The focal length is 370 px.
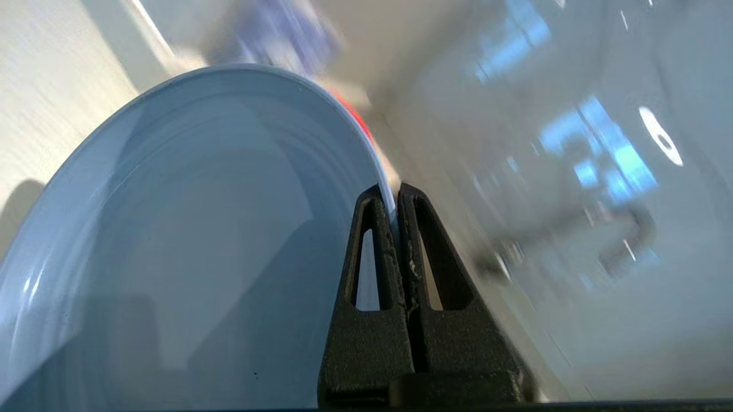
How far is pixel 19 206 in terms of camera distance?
244 millimetres

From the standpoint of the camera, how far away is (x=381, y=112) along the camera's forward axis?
3.031 feet

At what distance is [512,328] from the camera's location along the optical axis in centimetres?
83.6

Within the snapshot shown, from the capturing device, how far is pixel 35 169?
26.4 cm

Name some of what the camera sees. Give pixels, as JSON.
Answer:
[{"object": "light-blue plate", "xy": [189, 229]}]
